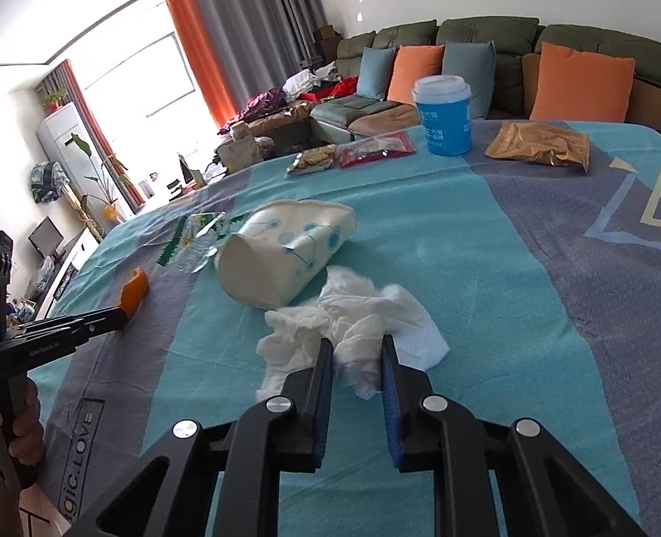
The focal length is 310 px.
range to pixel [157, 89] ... 293 centimetres
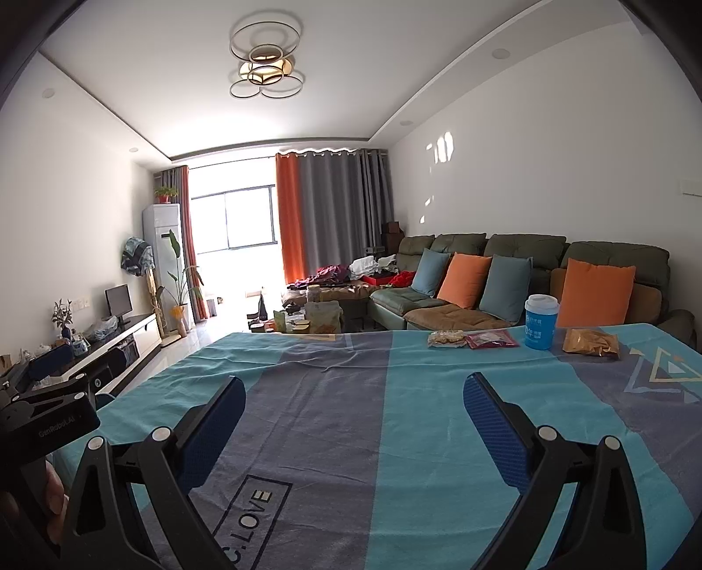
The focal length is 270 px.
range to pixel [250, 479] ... 17 centimetres
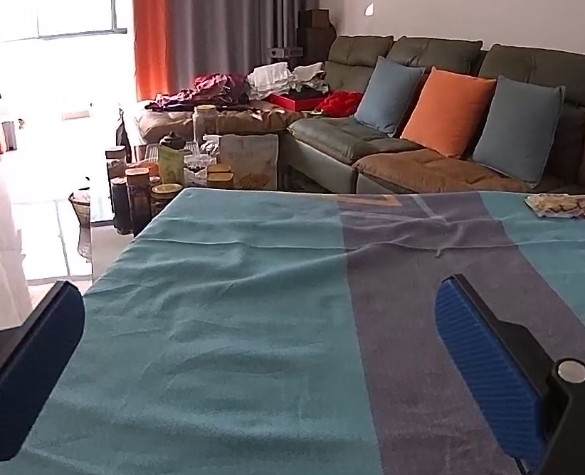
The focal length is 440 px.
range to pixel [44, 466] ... 16 centimetres
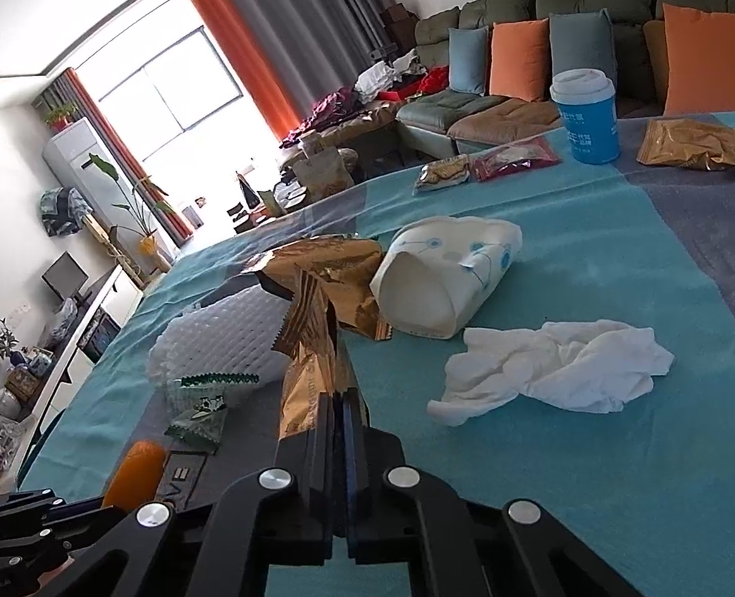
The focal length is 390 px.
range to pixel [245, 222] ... 120 centimetres
